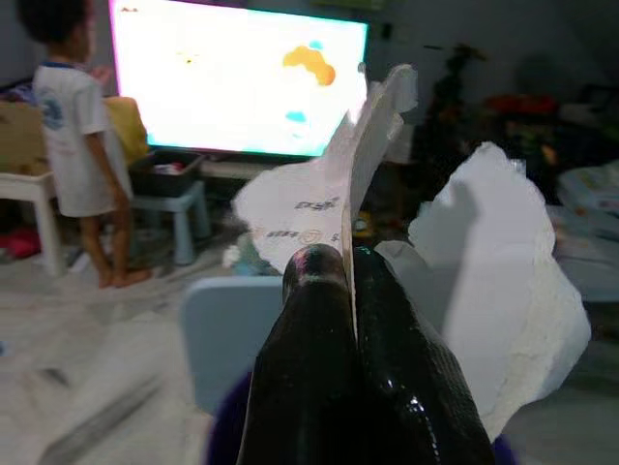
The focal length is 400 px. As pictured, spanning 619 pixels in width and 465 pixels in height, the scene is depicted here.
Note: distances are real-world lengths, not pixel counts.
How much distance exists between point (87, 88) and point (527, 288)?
136.3 cm

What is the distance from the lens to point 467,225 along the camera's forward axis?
0.431ft

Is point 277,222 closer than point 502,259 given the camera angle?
No

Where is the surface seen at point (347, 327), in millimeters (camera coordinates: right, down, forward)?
(6, 16, 66)

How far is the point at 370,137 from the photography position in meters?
0.12

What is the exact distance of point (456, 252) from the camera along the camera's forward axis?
0.13 meters

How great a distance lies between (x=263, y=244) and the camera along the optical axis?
146mm

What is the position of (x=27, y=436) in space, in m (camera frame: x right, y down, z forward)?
(-0.688, 0.497, 0.965)

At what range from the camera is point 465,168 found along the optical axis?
166 mm

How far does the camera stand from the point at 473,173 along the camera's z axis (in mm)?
139

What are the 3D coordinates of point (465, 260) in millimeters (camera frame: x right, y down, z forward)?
(48, 9, 124)

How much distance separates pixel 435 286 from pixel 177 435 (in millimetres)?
1064

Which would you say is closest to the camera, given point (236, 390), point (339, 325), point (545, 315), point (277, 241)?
point (339, 325)

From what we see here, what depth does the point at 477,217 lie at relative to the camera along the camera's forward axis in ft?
0.43

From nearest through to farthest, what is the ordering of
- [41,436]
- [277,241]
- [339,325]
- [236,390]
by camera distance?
1. [339,325]
2. [277,241]
3. [236,390]
4. [41,436]

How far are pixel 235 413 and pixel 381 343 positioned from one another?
0.41m

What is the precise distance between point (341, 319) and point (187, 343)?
50.9 cm

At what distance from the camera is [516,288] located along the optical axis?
11.2 centimetres

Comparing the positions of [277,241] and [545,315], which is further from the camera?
[277,241]

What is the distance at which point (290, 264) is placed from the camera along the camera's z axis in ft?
0.31

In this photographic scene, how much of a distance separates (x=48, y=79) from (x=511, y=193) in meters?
1.40

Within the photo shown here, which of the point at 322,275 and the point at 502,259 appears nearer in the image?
the point at 322,275
